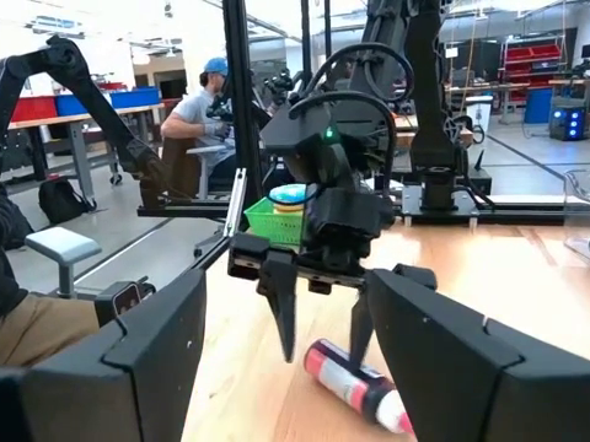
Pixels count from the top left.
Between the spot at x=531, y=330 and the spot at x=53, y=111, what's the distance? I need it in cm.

380.5 centimeters

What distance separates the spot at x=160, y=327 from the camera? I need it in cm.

7.0 centimeters

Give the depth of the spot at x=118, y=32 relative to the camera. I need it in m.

4.504 meters

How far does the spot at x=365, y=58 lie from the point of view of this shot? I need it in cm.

43.9 centimeters

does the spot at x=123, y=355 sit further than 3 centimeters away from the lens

yep

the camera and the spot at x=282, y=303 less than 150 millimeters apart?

nope

